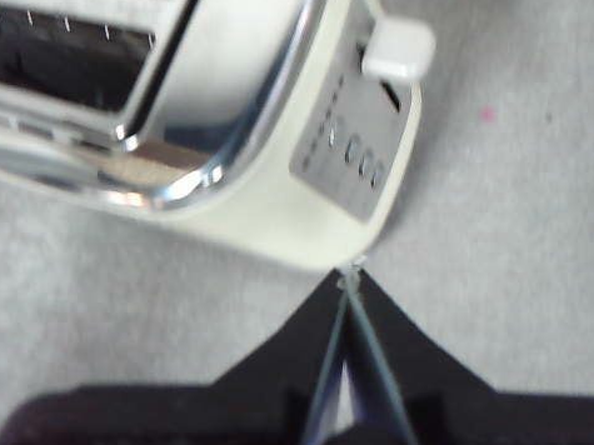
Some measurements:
[request] To grasp the button, what opening width is needed (centimetres)? Format: JSON
[reply] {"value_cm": 2.9}
[request] Give me the range from the camera to the button. Use centimetres. Format: JSON
[reply] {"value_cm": 23.8}
